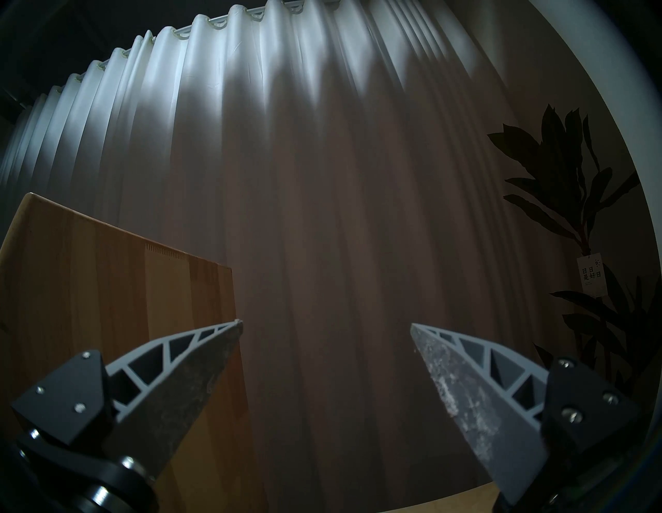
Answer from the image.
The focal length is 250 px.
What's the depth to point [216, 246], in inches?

Maybe 36.3 in.

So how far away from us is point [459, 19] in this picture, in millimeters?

About 1183 mm.

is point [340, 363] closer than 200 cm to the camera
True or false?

true

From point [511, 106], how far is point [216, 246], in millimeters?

About 1442 mm, straight-line.

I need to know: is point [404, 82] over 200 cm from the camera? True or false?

false

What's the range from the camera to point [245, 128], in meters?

Roughly 1.017 m.

